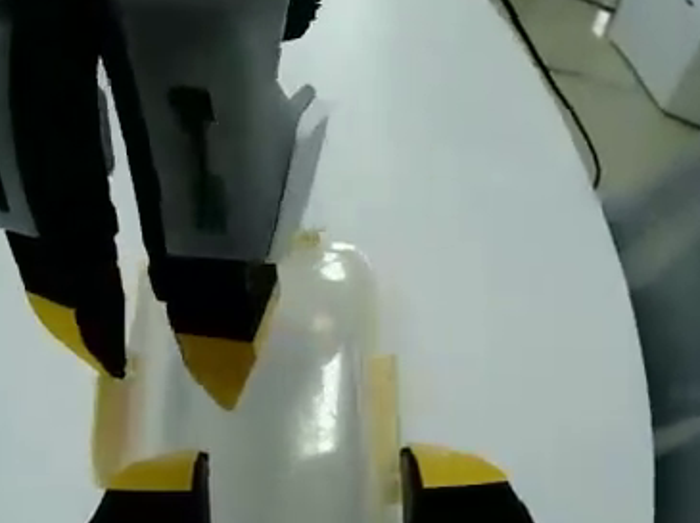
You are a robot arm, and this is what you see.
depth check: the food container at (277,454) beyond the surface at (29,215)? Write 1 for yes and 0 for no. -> 1
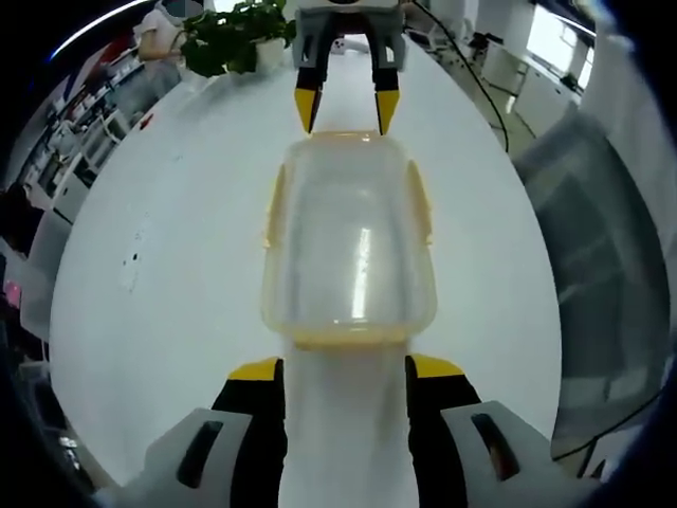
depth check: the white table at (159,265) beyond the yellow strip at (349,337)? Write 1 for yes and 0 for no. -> 1
